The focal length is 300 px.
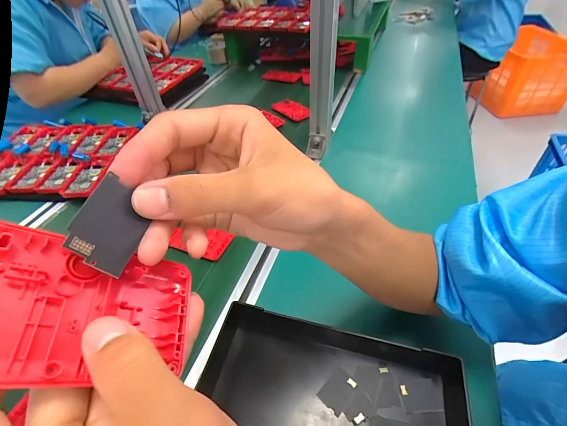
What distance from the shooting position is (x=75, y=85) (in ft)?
2.774

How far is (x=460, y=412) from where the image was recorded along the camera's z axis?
31.5 cm

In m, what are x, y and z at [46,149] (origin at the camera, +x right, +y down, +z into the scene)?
(-0.548, -0.146, 0.691)

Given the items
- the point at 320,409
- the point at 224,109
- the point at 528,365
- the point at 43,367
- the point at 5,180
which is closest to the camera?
the point at 43,367

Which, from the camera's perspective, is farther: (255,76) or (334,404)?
(255,76)

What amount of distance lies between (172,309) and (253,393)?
8.90 inches

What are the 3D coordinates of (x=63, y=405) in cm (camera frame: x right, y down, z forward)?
(-8.9, 7.8, 12.1)

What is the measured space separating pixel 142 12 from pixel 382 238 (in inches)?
59.79

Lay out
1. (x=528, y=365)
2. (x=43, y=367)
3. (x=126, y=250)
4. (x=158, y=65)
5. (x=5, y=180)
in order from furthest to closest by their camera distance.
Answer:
(x=158, y=65)
(x=5, y=180)
(x=528, y=365)
(x=126, y=250)
(x=43, y=367)

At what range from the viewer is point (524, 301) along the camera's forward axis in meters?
0.256

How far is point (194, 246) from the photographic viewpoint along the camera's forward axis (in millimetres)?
158

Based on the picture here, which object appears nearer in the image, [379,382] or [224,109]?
[224,109]

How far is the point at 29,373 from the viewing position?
0.109 meters

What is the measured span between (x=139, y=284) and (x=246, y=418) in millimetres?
238

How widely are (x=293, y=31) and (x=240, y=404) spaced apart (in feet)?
3.273

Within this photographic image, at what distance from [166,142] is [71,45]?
108.1 centimetres

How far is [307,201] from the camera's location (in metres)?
0.174

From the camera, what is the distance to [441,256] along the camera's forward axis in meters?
0.312

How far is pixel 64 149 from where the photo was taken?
2.256 ft

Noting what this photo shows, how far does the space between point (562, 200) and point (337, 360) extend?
272 mm

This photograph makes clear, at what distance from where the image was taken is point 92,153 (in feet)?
2.225

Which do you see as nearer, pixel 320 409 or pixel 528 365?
pixel 320 409

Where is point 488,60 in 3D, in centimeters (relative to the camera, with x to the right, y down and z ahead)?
(108.3, -80.8, 158.1)
